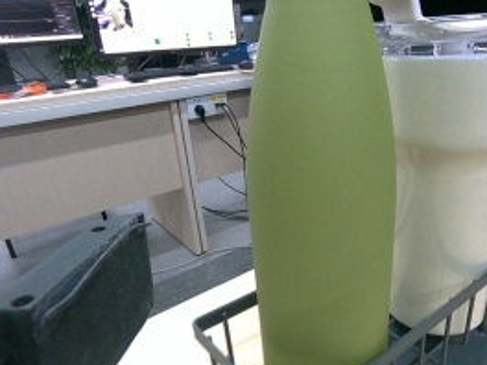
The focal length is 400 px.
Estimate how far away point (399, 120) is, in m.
0.227
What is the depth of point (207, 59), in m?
1.915
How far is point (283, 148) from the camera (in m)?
0.152
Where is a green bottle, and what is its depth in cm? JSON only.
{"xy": [321, 163], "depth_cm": 14.9}
